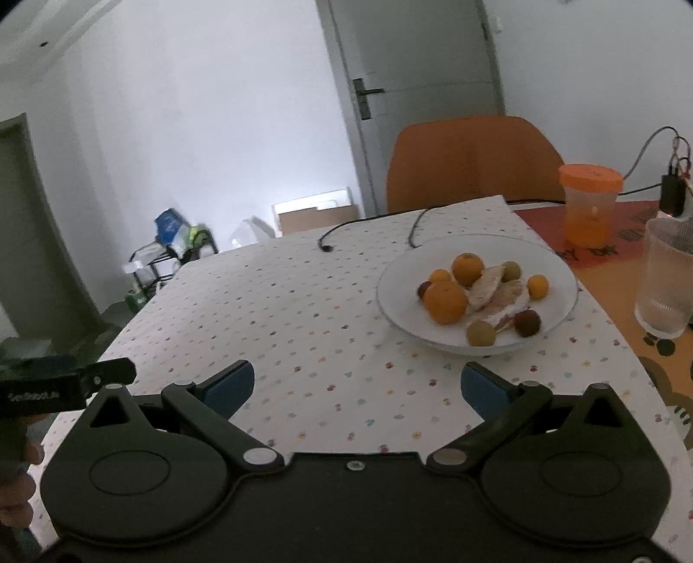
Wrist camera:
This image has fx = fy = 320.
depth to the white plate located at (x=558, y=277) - 296mm
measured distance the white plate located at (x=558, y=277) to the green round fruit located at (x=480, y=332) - 122mm
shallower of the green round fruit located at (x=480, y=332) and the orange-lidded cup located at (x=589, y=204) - the green round fruit
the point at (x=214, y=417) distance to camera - 69mm
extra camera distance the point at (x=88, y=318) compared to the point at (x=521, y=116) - 774mm
